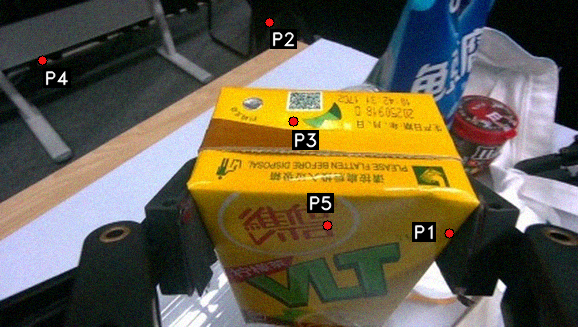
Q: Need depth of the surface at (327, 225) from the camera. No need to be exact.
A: Somewhere near 0.08 meters.
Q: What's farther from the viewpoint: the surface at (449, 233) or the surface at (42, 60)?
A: The surface at (42, 60), it's more distant.
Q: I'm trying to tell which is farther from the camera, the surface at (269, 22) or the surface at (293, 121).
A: The surface at (269, 22) is the more distant one.
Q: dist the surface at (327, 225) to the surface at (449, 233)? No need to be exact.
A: About 0.03 meters, straight-line.
